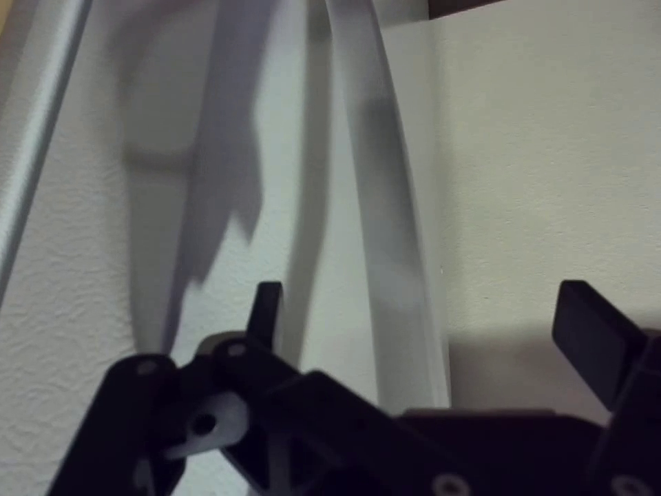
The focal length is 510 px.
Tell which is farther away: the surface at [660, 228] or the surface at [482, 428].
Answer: the surface at [660, 228]
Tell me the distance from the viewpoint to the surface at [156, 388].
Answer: around 10 cm
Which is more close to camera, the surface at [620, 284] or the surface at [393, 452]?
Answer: the surface at [393, 452]
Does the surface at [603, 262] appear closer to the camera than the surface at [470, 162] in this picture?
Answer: yes
